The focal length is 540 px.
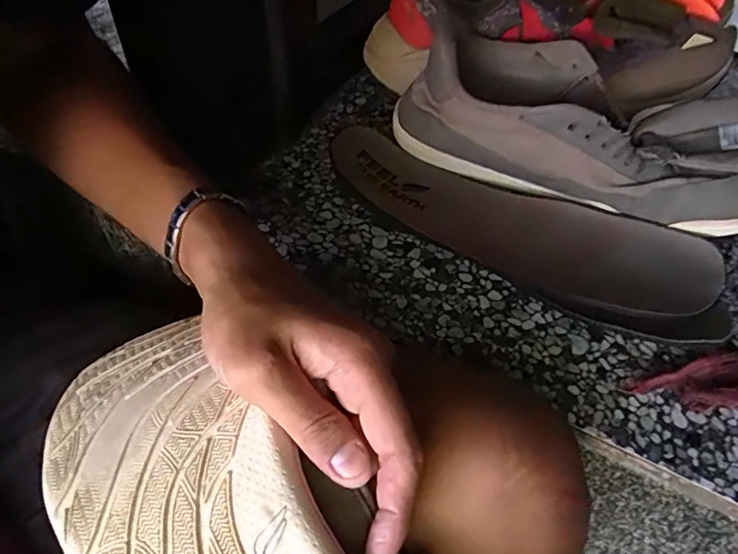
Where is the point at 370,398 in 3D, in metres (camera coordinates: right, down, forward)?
(0.000, 0.049, 0.215)

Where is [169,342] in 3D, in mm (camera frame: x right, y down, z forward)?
(-106, 35, 283)

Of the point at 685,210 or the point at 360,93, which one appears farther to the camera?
the point at 360,93

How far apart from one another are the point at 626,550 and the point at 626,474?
0.09 m

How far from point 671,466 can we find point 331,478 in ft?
0.61

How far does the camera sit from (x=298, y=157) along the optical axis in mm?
442

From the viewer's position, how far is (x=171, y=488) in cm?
21.7

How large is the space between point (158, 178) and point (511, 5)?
0.31 metres

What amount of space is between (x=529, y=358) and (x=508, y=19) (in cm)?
27.5

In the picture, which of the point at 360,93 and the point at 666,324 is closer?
the point at 666,324

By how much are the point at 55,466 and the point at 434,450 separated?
6.62 inches

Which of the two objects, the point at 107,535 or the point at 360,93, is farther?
the point at 360,93

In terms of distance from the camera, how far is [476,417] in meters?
0.23

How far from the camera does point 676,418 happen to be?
298 millimetres

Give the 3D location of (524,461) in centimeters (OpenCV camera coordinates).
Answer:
(6.6, 7.8, 22.3)

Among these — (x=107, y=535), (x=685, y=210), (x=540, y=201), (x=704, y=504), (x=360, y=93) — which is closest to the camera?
(x=107, y=535)

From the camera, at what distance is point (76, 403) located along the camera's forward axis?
25.9 cm

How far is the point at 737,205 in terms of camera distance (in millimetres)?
357

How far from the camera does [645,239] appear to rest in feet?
1.25

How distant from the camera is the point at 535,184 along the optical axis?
40.1 cm

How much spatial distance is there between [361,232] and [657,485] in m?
0.24

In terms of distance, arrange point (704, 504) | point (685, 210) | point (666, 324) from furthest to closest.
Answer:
point (685, 210), point (666, 324), point (704, 504)

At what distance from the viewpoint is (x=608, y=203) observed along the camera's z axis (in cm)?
38.3
